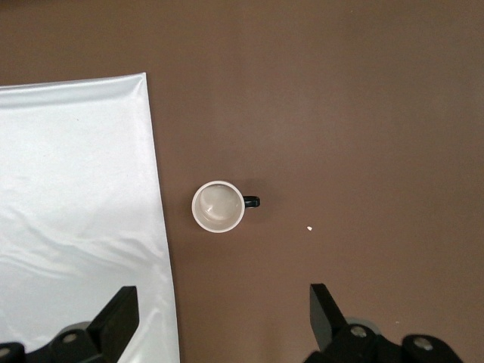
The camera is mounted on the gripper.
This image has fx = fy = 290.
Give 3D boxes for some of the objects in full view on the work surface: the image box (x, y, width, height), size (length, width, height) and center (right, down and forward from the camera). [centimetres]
- white mug: [191, 181, 69, 52], [12.2, 8.8, 7.2], [-3.2, 4.7, 57.7] cm

